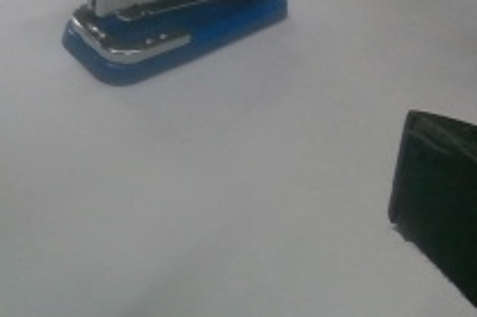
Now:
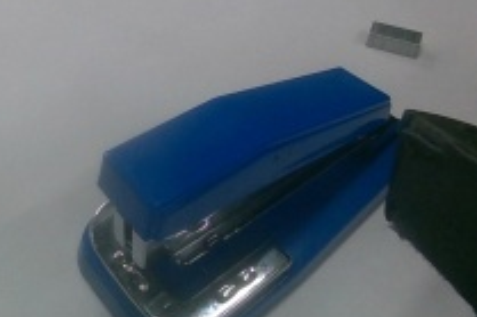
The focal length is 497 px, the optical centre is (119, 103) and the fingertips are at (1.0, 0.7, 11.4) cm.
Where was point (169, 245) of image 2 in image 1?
[117, 11]
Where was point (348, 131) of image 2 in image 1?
out of view
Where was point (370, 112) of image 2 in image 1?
out of view
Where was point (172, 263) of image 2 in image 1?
[118, 22]
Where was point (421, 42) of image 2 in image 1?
out of view
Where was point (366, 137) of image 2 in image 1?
out of view
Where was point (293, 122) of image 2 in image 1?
out of view
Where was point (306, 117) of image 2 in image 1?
out of view
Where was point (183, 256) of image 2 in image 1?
[124, 16]
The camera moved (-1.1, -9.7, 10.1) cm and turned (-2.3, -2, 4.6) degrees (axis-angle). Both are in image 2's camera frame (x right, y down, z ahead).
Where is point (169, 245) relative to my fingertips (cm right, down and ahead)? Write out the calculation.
Match in image 1: (117, 11)
Lens distortion: small
Corrected for the turn = (117, 11) rotated by (2.3, 2, -4.6) degrees = (126, -10)
Shift in y = -10 - 245 = -255 px
Pixels from centre = -10 - 103 = -113 px
Depth = (focal length × move down - pixels from centre × move ahead) / shift = (497 × (-9.7) - (-113) × 10.1) / (-255) = (-4820.9 - (-1141.3)) / (-255) = -3679.6 / (-255) = 14.4 cm
Right of the camera = (x - centre x) × depth / focal length = (169 - 119) × 14.4 / 497 = 1.4 cm
Down from the camera = (y - centre y) × depth / focal length = (245 - 103) × 14.4 / 497 = 4.1 cm
Offset = (right, down, depth) - fingertips = (1.4, 4.1, 14.4) - (1.0, 0.7, 11.4) = (0.4, 3.4, 3.0) cm
Between the fingers? no
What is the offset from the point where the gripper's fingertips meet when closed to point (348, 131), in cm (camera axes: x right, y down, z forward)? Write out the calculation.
Match in image 1: out of view, so can't triangulate
Depth ≈ 16.6 cm
Right of the camera = (x - centre x) × depth / focal length = (348 - 119) × 16.6 / 497 = 7.6 cm
Down from the camera = (y - centre y) × depth / focal length = (131 - 103) × 16.6 / 497 = 0.9 cm
Offset = (right, down, depth) - fingertips = (7.6, 0.9, 16.6) - (1.0, 0.7, 11.4) = (6.6, 0.2, 5.2) cm
Between the fingers? no
